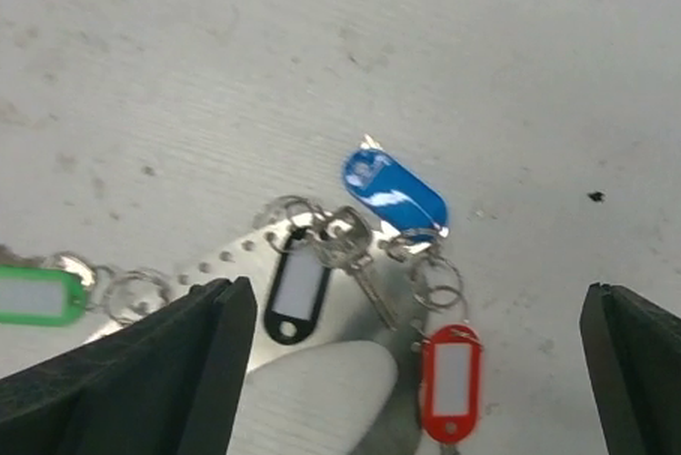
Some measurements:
What depth would a depth sensor at the camera report for the red-tagged key at column 453, row 347 in inches?
11

What's the distance from my viewpoint to the green-tagged key at column 33, row 296 in inches?
10

How wide does the hand have to open to take the red-tagged key at column 453, row 347 in inches?
1

Find the depth of the blue-tagged key at column 383, row 183. Measure in inches.
11

What's the real length of the red-tagged key at column 453, row 347, longest dimension in inches?
2

How long is it, the blue-tagged key at column 383, row 183 in inches?
2

